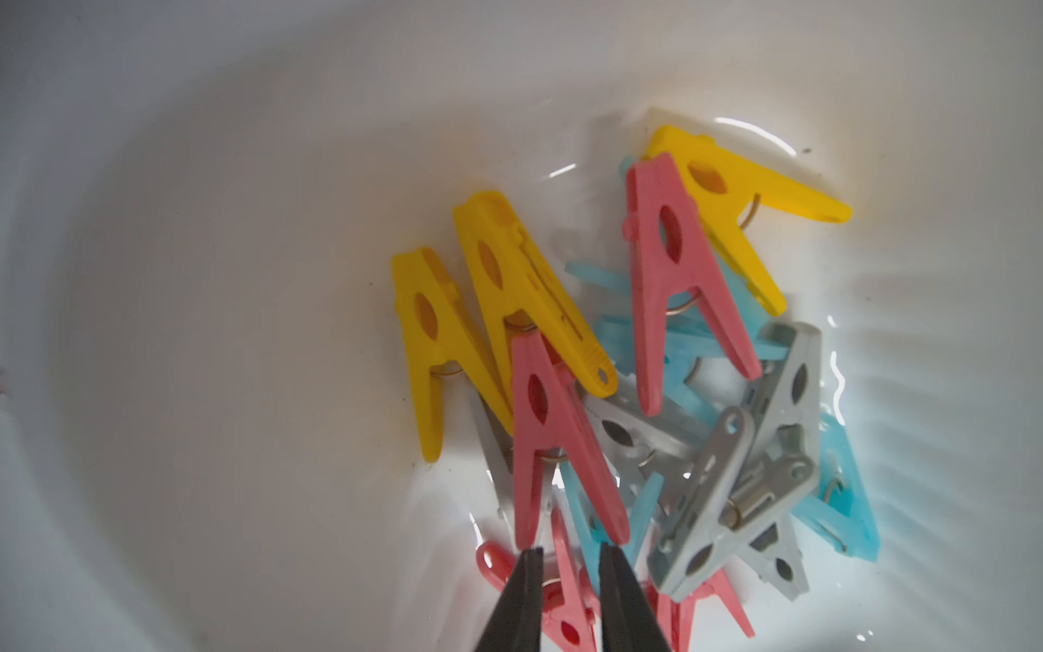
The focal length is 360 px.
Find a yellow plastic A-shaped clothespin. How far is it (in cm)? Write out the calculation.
Pixel: (440, 331)
Endpoints: (407, 360), (483, 339)
Apparent size = √((483 − 407)² + (360 − 339)²) = 79 px
True size ≈ 2.4 cm
Depth = focal length × true size ÷ apparent size = 360 × 2.4 ÷ 79 = 10.9 cm
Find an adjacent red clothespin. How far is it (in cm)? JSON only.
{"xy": [566, 614], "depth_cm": 13.1}
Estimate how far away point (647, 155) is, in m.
0.095
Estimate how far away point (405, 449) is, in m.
0.122
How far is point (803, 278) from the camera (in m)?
0.111
